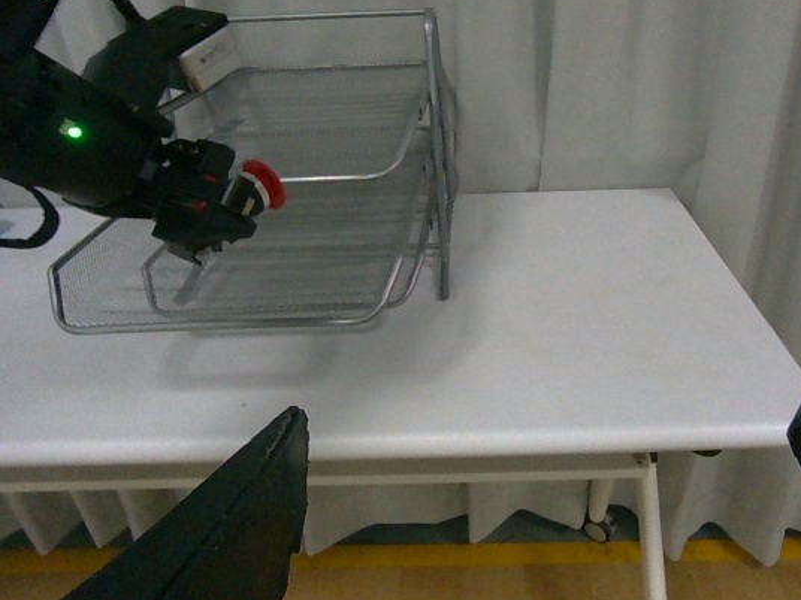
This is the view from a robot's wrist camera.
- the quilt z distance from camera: Not visible
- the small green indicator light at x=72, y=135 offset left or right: Left 20.5 centimetres
